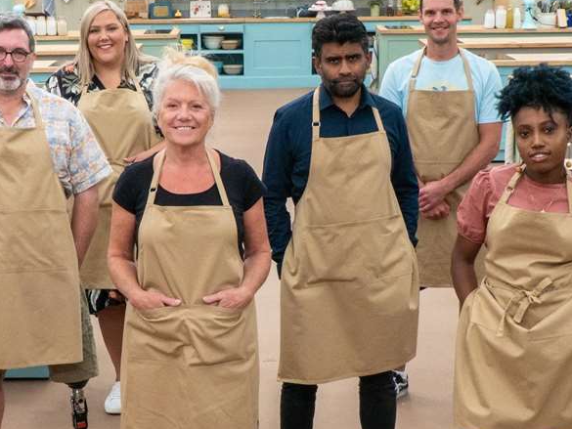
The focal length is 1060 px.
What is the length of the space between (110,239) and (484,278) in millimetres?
957

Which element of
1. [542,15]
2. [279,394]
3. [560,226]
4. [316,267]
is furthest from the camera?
[542,15]

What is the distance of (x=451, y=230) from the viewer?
3.79m

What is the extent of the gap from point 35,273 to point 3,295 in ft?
0.37

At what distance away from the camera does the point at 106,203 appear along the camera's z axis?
11.8 ft

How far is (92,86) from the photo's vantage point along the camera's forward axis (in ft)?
12.1

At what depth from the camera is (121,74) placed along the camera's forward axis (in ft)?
12.1

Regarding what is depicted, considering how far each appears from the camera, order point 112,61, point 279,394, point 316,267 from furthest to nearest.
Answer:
point 279,394 > point 112,61 > point 316,267

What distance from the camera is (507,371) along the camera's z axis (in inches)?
103

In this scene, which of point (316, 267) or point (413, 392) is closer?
point (316, 267)

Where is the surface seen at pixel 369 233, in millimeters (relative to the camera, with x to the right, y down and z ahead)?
(238, 52, 3041)

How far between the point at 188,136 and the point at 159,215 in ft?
0.68

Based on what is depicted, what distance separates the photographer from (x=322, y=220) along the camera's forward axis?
9.94ft

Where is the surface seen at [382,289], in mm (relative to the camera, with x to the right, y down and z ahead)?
(278, 216, 3062)

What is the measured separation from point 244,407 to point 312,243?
0.56 m

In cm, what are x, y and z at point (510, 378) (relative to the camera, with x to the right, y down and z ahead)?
(55, 40, 261)

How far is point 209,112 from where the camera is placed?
2644mm

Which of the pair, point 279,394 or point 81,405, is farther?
point 279,394

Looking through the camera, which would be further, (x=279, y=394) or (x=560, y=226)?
(x=279, y=394)

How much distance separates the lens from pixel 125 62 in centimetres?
369

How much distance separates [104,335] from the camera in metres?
3.76

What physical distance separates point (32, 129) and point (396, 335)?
123cm

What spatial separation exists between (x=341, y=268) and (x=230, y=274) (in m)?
0.49
